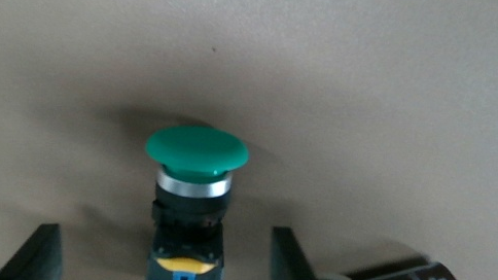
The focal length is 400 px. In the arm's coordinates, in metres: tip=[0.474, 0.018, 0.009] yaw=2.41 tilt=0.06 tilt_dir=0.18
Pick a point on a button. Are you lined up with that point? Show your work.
Button: pixel (195, 207)
Going straight down, the gripper lands at: (169, 240)
Error right in the picture ~ 0.012 m
Error up in the picture ~ 0.024 m
Picture right, in the arm's axes = (cos(yaw), sin(yaw)) = (cos(2.41), sin(2.41)) = (-0.744, 0.668)
Picture up, in the arm's axes = (-sin(yaw), cos(yaw)) = (-0.668, -0.744)
Move = error right * picture right + error up * picture up = 0.012 * (-0.744, 0.668) + 0.024 * (-0.668, -0.744) = (-0.025, -0.010) m
Target = tip + move = (0.474, 0.018) + (-0.025, -0.010) = (0.449, 0.008) m
Length of the move = sqrt((-0.025)**2 + (-0.010)**2) = 0.027 m
Lined up (within 0.02 m)? 0.027 >= 0.02, so no
